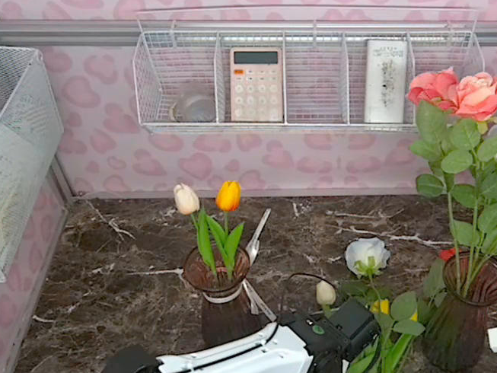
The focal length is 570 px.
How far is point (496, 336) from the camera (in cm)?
75.3
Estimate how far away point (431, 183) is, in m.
0.832
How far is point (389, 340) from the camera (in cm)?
99.0
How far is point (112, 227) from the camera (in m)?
1.182
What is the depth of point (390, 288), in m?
1.064
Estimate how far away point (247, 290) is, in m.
0.903
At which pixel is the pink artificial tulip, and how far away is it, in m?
(186, 198), 0.819 m
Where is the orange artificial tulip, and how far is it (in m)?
(218, 246), 0.863 m
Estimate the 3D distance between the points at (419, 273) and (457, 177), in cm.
34.3
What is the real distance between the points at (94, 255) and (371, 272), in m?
0.554
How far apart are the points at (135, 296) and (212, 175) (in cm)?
32.2
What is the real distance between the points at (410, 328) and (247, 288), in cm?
29.3
